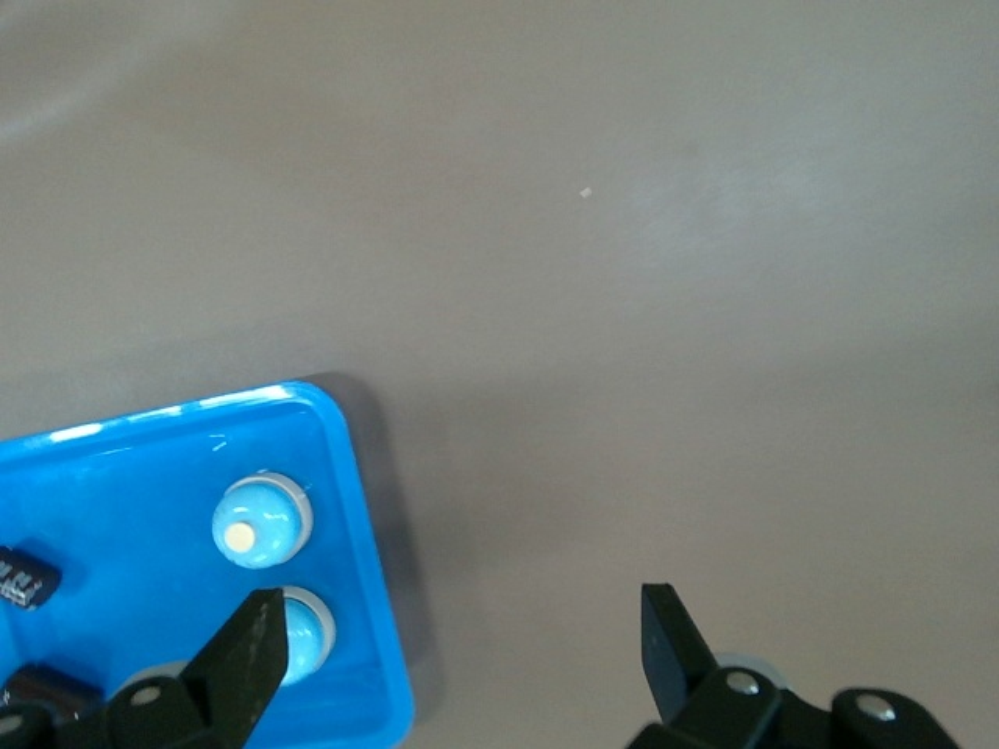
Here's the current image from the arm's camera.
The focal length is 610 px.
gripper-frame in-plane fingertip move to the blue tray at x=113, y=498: 273 mm left, 61 mm down.
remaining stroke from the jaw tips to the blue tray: 273 mm.
